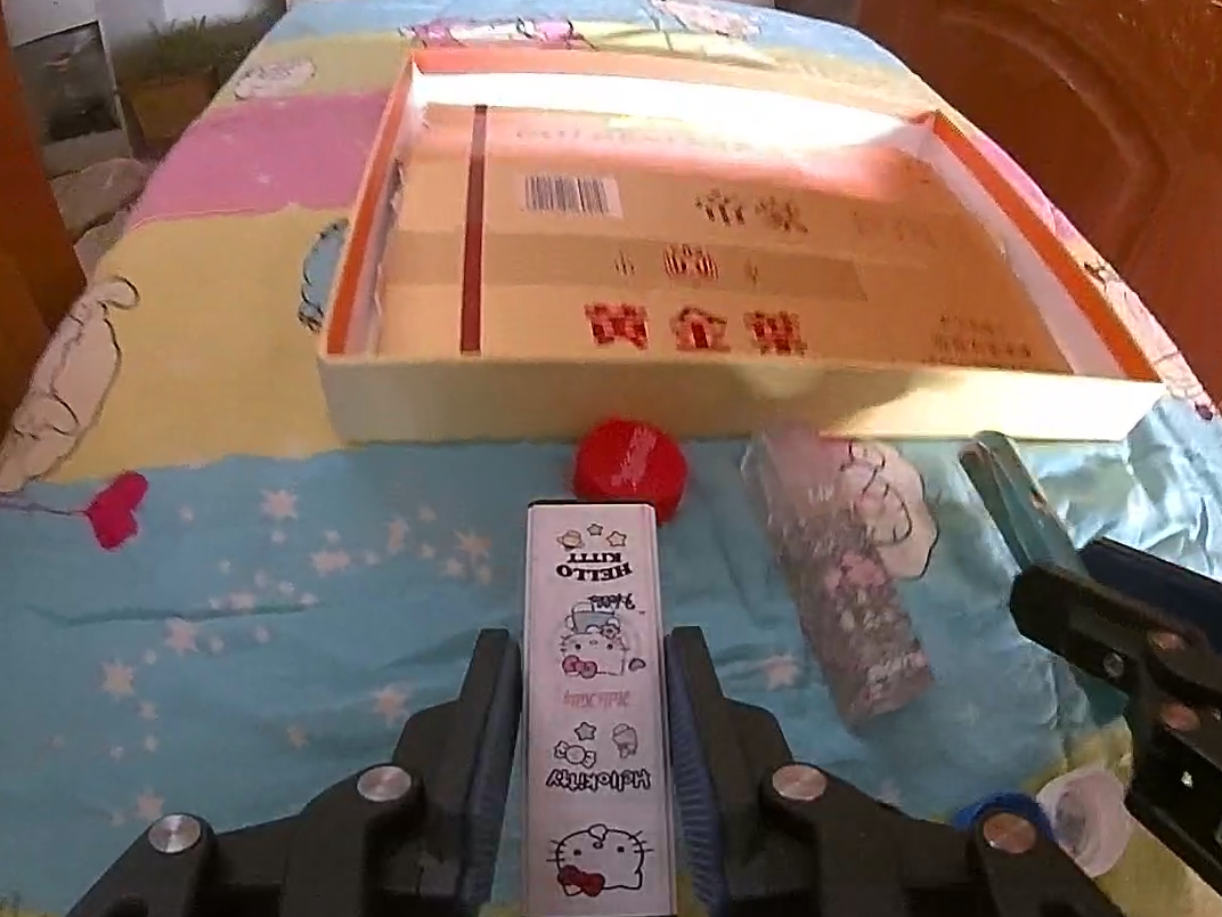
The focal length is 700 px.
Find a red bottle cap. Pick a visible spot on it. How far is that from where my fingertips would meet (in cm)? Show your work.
Where the fingertips would meet: pixel (593, 651), depth ~ 13.1 cm
Red bottle cap: pixel (632, 465), depth ~ 18.0 cm
Ahead = object depth - fingertip depth = 18.0 - 13.1 = 4.9 cm
Right of the fingertips ~ 1.0 cm
Down from the fingertips ~ -3.6 cm
Straight-line distance = sqrt(ahead**2 + right**2 + down**2) = sqrt(4.9**2 + 1.0**2 + (-3.6)**2) = 6.2 cm
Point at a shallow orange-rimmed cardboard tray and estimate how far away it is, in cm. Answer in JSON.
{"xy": [714, 400], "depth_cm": 18.9}
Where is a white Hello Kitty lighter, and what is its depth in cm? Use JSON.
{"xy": [594, 700], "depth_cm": 11.2}
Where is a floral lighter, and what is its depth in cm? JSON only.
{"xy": [840, 573], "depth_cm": 16.1}
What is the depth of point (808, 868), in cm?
6.7
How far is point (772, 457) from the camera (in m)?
0.18
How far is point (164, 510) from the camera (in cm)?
16.6
